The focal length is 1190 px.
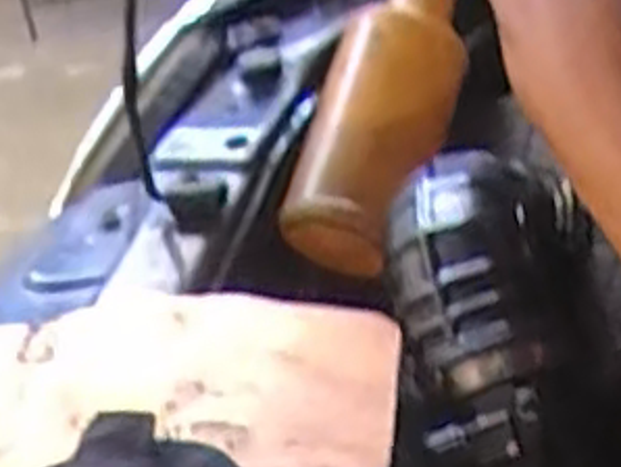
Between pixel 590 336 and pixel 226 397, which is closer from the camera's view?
pixel 226 397

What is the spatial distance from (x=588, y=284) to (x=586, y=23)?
0.16 metres

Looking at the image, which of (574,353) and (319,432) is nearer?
(319,432)

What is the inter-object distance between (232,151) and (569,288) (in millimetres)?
251

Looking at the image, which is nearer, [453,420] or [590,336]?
[453,420]

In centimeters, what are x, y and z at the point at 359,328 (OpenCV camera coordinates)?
(2.7, 5.2, 64.4)

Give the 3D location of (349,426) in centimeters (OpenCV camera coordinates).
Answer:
(1.8, 8.9, 54.2)

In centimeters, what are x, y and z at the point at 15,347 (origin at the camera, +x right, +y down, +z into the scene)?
(-16.2, 6.3, 66.4)

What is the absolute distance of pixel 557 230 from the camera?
2.366 ft

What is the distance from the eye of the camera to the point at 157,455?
0.54 m

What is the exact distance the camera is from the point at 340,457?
0.52 m

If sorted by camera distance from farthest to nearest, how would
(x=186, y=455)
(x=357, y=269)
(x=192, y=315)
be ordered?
(x=357, y=269), (x=192, y=315), (x=186, y=455)

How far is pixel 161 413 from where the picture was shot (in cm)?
56.2

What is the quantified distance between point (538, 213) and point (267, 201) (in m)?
0.18

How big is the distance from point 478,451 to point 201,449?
14.1 cm

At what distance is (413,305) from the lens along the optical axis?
64.1 centimetres

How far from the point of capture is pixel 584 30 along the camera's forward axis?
0.63 meters

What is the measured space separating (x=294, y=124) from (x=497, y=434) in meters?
0.34

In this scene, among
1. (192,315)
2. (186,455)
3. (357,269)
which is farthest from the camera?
(357,269)

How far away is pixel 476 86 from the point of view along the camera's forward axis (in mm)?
861

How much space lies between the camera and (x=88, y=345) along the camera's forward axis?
64.2 centimetres

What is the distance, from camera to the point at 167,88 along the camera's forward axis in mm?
905

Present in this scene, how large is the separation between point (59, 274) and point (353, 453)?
301mm
